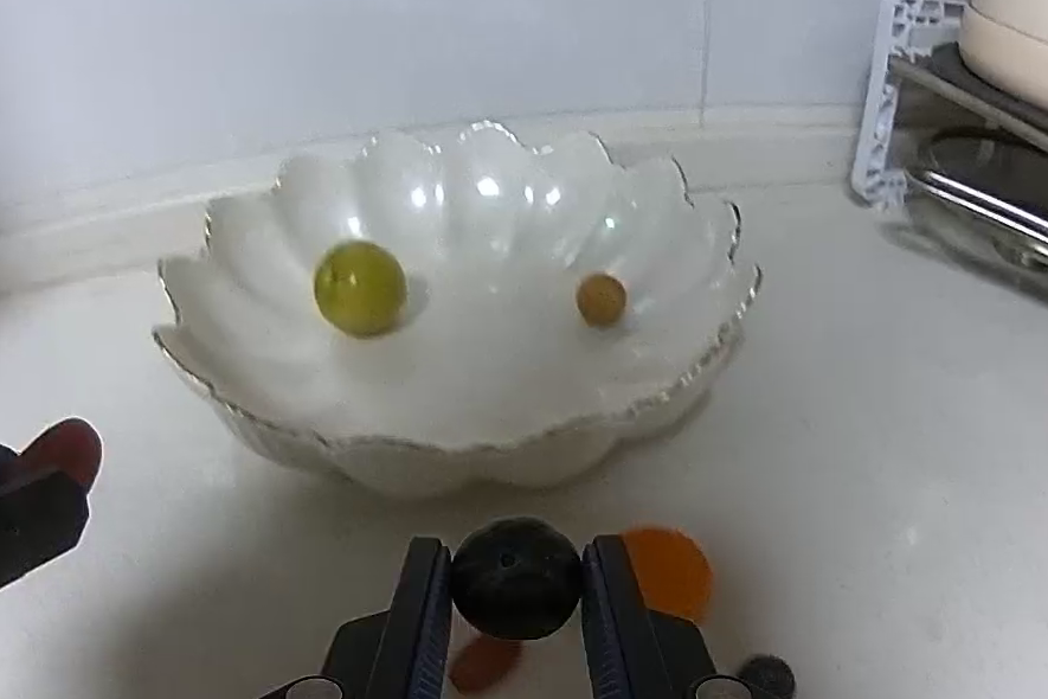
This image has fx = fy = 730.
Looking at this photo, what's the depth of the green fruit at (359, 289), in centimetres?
35.8cm.
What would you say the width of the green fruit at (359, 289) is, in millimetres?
Maybe 49mm.
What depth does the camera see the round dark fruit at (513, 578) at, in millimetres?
Depth: 115mm.
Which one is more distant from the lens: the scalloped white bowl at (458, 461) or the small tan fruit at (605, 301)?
The more distant is the small tan fruit.
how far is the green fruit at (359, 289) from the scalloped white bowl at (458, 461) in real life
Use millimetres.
That's roughly 146mm.
